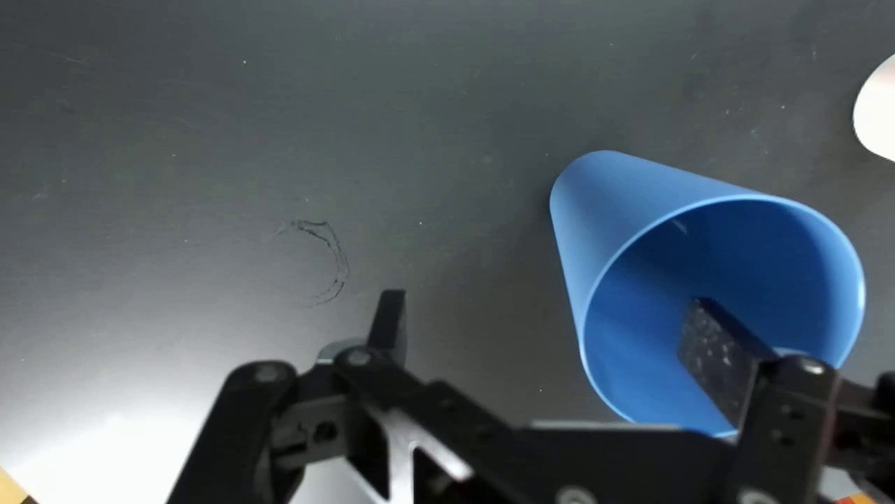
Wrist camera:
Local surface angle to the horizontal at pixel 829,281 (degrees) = 82
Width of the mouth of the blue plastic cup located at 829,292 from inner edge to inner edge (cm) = 8.3
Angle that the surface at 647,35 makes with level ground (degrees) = 0
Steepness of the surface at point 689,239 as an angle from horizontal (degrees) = 90
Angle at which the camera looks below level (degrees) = 68
